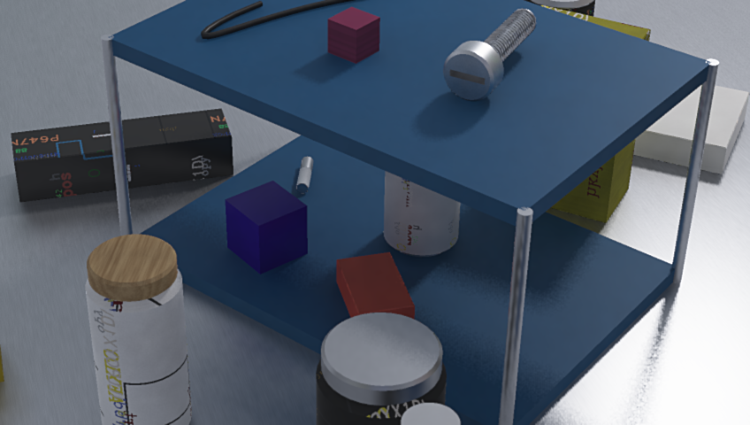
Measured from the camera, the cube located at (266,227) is 107.7 centimeters away.
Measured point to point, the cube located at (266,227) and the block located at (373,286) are 9.7 centimeters apart.
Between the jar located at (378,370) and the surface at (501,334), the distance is 24.4 centimeters.
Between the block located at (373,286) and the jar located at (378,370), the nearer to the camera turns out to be the jar.
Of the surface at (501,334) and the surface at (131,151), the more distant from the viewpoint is the surface at (131,151).
